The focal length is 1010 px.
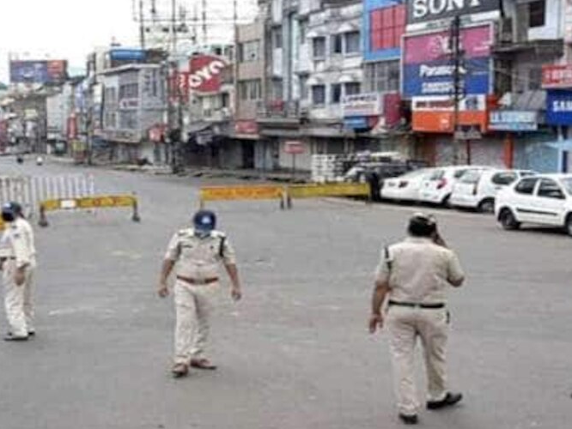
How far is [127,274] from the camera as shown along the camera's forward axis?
1690 centimetres

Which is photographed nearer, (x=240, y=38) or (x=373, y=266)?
(x=373, y=266)

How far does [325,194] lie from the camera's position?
115 feet

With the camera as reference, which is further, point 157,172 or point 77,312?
point 157,172

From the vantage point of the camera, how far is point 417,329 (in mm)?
7489

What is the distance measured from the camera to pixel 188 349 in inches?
355

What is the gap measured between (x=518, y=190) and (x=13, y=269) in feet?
56.9

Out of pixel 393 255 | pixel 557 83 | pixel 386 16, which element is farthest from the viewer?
pixel 386 16

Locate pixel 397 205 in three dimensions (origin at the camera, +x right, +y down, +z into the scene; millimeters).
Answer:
(3982, -323, 36542)

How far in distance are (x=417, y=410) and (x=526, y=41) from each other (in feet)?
120

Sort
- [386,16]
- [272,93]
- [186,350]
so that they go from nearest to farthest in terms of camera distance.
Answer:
[186,350] → [386,16] → [272,93]

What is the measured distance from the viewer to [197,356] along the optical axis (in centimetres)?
937

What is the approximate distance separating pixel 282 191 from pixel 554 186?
1159cm

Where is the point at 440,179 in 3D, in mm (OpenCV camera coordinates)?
(5184, -1172, 34382)

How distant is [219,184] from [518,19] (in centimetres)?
2030

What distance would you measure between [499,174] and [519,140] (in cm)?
1068

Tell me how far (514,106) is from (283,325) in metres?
32.0

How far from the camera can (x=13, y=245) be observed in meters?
10.9

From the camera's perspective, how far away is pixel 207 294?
9.18 meters

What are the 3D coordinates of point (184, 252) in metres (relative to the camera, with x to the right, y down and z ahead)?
(-0.93, 0.35, 9.21)

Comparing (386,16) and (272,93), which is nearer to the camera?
(386,16)

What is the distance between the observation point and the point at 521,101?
137 ft

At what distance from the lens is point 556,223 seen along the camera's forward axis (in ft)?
79.4
